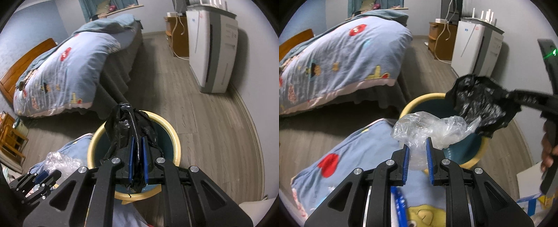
[request] Tell me the distance from the viewpoint to the black plastic bag @ <125, 129>. In centimetres, please. Just the number.
[reply] 13.8
[request] If you measured from the camera, would the surface at <155, 182> or the yellow-rimmed bin @ <174, 138> be closer?
[reply] surface at <155, 182>
[request] Report the depth value at the surface at <168, 108>. In centimetres, please. Just the number.
[reply] 65.5
[request] What depth would a depth sensor at the camera report for the surface at <184, 180> in centimetres? Just the number.
[reply] 6.1
